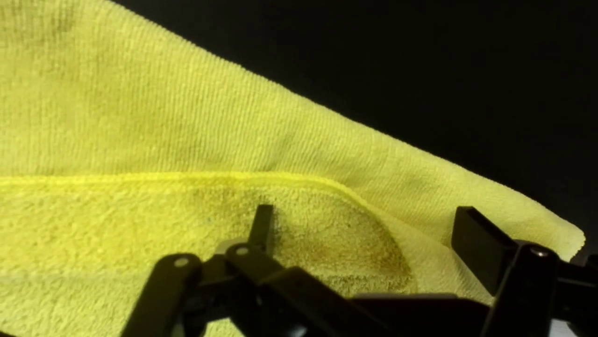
The range from the camera to the point at (570, 83) is 17.0 cm.
The range from the camera to the point at (180, 136) is 14.3 cm.
The range from the camera to the point at (294, 50) is 14.6 cm.
The range from the camera to the point at (425, 84) is 15.9 cm.
